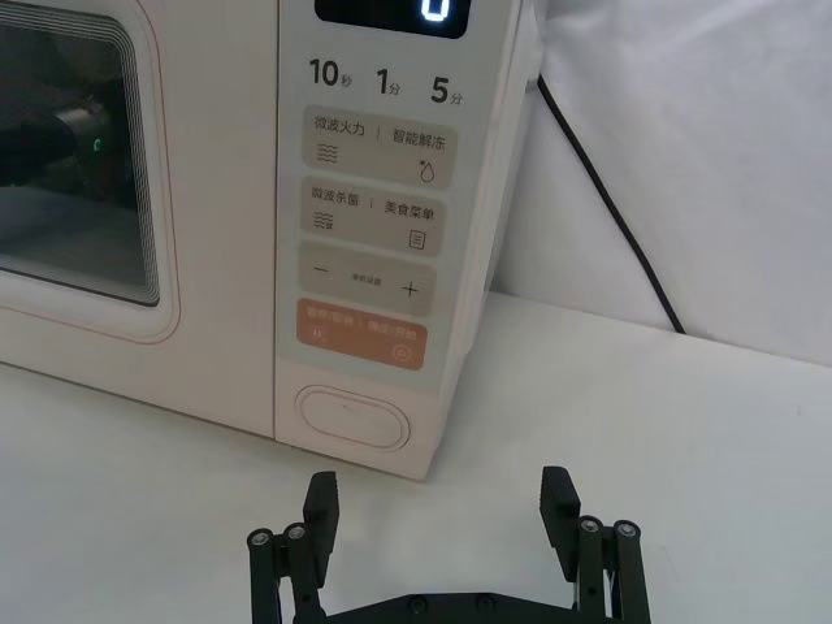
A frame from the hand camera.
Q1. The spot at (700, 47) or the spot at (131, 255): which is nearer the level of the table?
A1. the spot at (131, 255)

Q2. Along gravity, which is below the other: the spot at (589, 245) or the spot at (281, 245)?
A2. the spot at (589, 245)

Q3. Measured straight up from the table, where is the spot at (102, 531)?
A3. about 0 mm

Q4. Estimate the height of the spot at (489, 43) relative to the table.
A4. about 206 mm

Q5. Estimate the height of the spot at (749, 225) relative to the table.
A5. about 114 mm

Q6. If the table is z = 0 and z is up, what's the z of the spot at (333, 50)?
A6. about 198 mm

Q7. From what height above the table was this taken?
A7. about 196 mm

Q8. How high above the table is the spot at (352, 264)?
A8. about 120 mm

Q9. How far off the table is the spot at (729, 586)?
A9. about 0 mm

